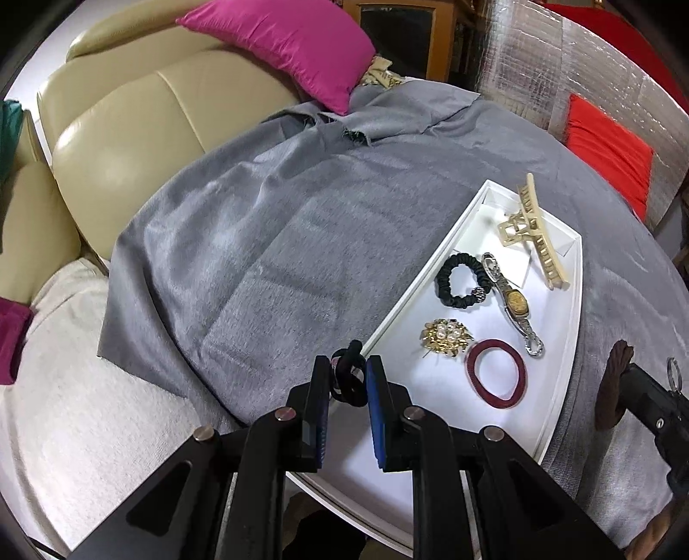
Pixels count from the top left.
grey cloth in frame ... True
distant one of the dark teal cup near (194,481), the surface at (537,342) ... Not visible
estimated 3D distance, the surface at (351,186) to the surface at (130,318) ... 30 centimeters
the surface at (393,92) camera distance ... 43 centimeters
